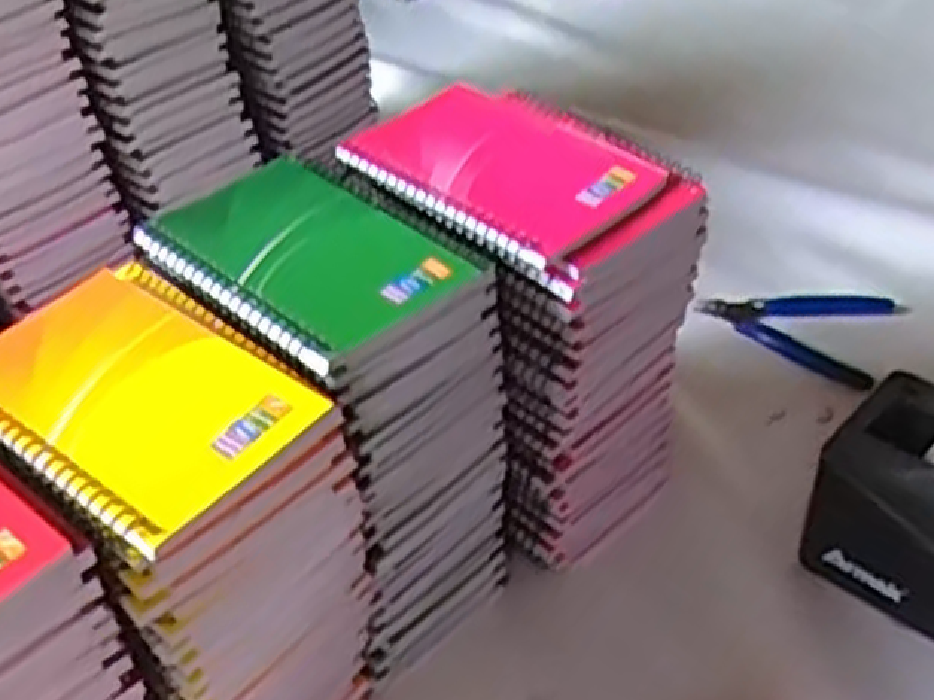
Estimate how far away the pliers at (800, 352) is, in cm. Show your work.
Edge pixels: (695, 305), (875, 384)
True size across the line of sight: about 12.7 cm
Size in pixels = sqrt((875 - 695)^2 + (384 - 305)^2) = 197 px
Focal length: about 1140 px
Distance = focal length * true size / size in pixels = 1140 * 12.7 / 197 = 73.5 cm
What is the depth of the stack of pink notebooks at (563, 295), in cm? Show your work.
Edge pixels: (450, 86), (645, 508)
True size across the line of sight: about 23.8 cm
Size in pixels = sqrt((645 - 450)^2 + (508 - 86)^2) = 465 px
Distance = focal length * true size / size in pixels = 1140 * 23.8 / 465 = 58.3 cm
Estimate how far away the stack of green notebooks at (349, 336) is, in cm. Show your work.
Edge pixels: (262, 165), (496, 594)
True size across the line of sight: about 23.1 cm
Size in pixels = sqrt((496 - 262)^2 + (594 - 165)^2) = 489 px
Distance = focal length * true size / size in pixels = 1140 * 23.1 / 489 = 53.9 cm
